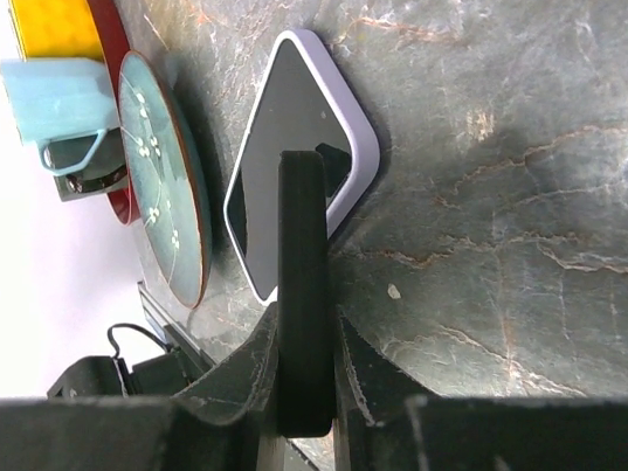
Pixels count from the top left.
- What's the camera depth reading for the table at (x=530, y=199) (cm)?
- 12 cm.
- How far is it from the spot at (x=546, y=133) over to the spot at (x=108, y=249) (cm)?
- About 79 cm apart.
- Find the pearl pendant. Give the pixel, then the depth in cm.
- I can't find the pearl pendant in this picture.
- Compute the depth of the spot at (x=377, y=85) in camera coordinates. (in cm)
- It's about 17 cm away.
